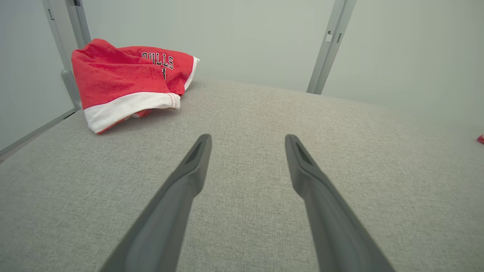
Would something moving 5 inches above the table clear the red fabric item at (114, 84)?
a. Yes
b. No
a. Yes
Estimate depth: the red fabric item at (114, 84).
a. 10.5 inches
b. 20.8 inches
a. 10.5 inches
